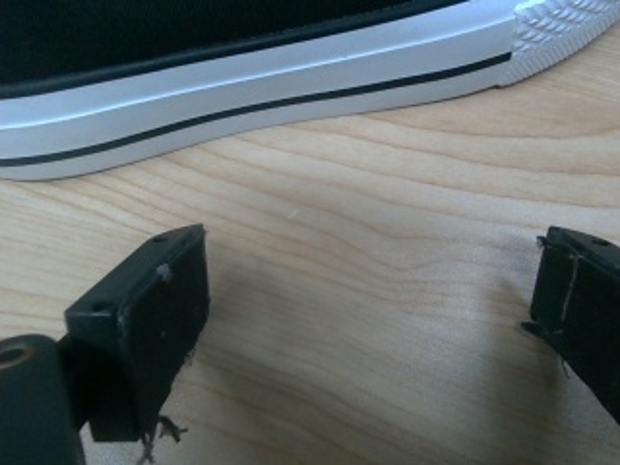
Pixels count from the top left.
Measured point to point, the spot at pixel column 208, row 419 and the black-and-white sneaker at column 210, row 88 are 79 millimetres apart.
Measured point to point, the spot at pixel column 237, row 132 and the spot at pixel column 39, row 148 are 51 millimetres apart.
Measured point to point, the spot at pixel column 150, row 394 and the spot at pixel column 161, row 194 are 66 millimetres apart.
Measured point to point, the spot at pixel column 97, row 188 and the spot at pixel column 227, row 196 are 37 millimetres apart.
